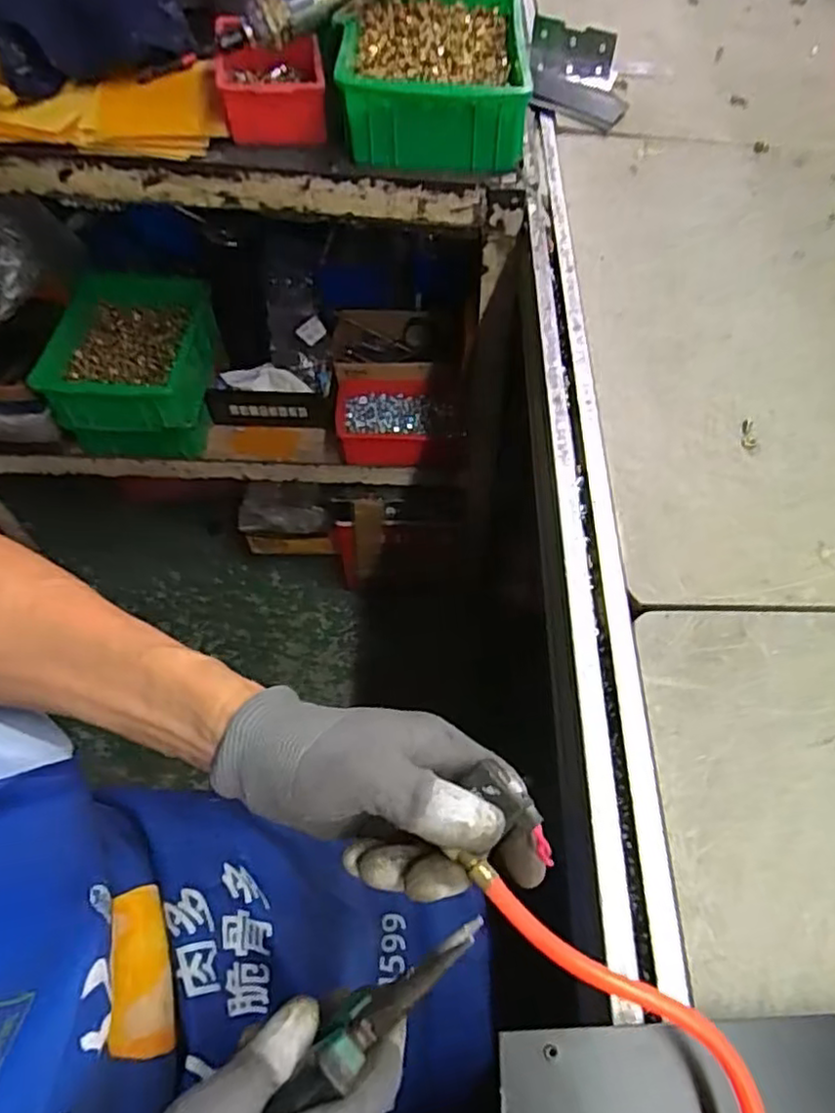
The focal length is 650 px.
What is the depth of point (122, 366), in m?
0.864
